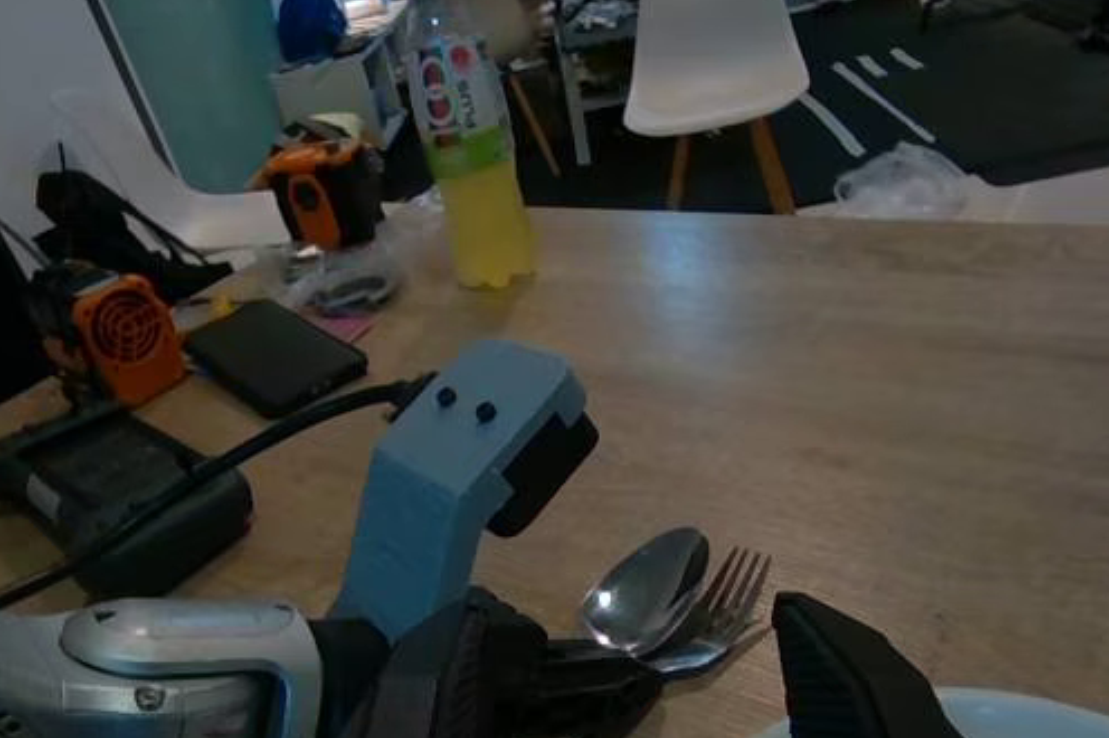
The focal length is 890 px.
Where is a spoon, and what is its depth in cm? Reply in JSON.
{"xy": [642, 602], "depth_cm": 31.1}
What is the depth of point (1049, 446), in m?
0.348
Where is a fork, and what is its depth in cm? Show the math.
Pixel: (721, 618)
Endpoints: (697, 602), (742, 636)
Span in the image = √((742 − 697)² + (636 − 602)²) = 56 px
True span ≈ 2.1 cm
Distance from the camera = focal length × true span / span in the image = 890 × 2.1 / 56 = 33.4 cm
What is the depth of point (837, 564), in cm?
32.1
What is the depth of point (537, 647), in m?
0.240
